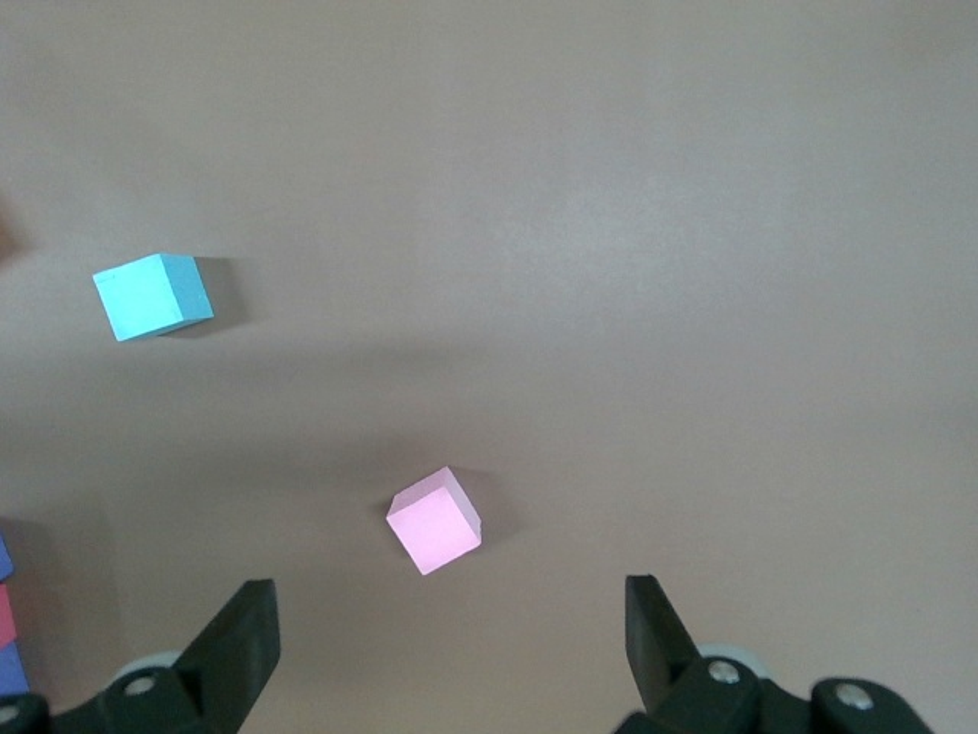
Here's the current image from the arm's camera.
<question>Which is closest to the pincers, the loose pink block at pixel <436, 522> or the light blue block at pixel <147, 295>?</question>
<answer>The loose pink block</answer>
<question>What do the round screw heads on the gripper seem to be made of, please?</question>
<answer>Shiny silver metal</answer>
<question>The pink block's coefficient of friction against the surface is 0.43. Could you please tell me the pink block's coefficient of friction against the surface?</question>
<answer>The pink block's coefficient of friction against the surface is 0.43.</answer>
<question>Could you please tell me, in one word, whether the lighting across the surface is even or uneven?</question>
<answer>Uneven</answer>
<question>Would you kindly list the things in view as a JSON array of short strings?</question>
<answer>["light blue block", "pink block", "two blue blocks partly in view", "reddish-pink block partly in view", "black gripper jaws with screws", "plain grey-beige surface"]</answer>
